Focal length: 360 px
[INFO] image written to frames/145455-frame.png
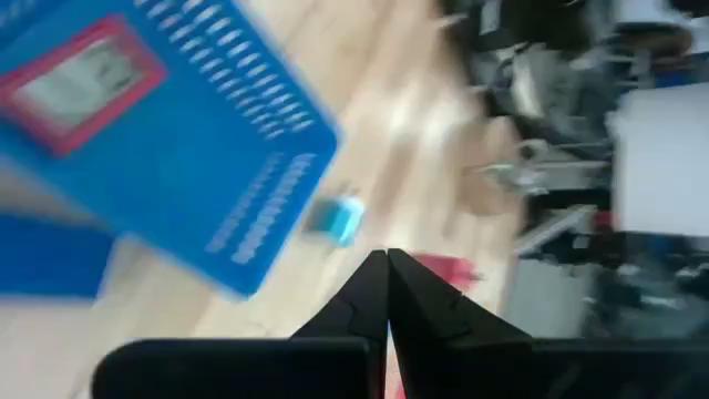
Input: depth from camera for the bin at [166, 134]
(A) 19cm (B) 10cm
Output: (A)
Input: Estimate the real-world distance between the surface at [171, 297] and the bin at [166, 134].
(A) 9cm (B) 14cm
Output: (A)
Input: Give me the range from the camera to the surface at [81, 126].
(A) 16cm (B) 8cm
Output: (A)
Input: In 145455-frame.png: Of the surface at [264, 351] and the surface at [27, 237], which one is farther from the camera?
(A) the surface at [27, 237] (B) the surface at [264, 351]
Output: (A)
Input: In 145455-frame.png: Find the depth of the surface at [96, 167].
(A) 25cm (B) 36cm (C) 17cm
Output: (C)
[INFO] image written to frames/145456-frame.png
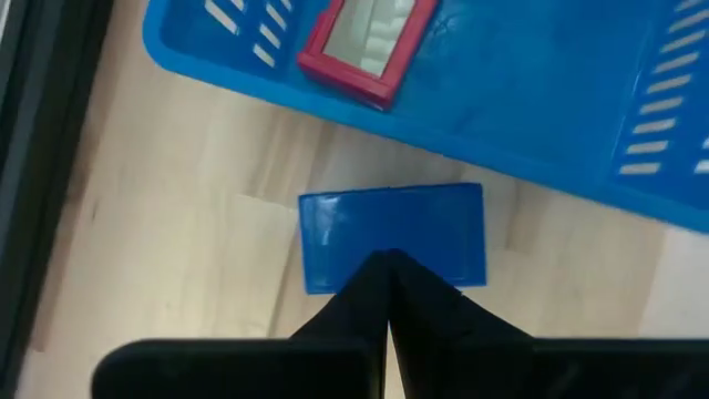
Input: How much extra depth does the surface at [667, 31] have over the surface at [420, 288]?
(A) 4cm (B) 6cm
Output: (A)
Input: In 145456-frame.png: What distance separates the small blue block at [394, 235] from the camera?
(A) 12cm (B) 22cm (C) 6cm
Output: (A)
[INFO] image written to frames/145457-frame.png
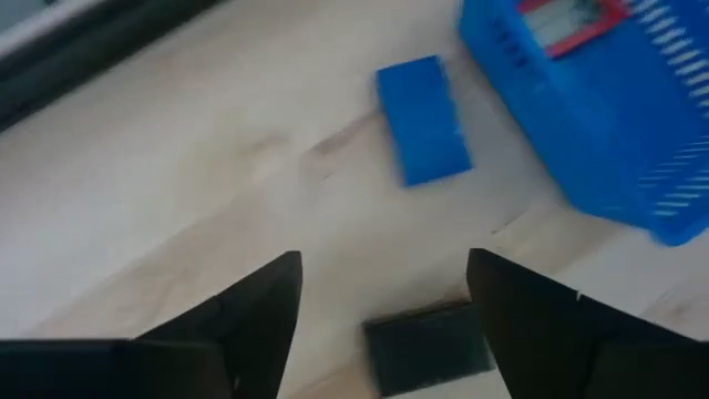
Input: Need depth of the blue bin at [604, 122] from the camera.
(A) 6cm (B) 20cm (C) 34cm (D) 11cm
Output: (B)
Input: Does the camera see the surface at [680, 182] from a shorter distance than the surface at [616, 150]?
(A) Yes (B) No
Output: (A)
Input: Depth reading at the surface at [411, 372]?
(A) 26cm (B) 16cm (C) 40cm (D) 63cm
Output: (B)
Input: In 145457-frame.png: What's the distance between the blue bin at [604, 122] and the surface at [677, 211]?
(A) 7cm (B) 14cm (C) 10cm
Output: (A)
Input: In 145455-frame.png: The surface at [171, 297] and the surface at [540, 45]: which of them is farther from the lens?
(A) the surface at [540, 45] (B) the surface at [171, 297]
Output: (A)
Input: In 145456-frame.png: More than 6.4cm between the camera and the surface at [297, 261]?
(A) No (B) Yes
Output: (B)
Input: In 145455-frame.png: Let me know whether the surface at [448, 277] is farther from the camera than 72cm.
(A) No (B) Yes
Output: (A)
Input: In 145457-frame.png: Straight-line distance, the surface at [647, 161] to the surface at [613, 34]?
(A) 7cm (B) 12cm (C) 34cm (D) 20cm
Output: (A)
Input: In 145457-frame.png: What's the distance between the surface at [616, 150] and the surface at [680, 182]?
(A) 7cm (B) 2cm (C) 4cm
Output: (C)
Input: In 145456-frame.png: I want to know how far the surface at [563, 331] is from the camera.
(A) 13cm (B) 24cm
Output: (A)
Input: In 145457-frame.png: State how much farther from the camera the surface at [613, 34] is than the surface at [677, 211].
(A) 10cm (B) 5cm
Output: (B)
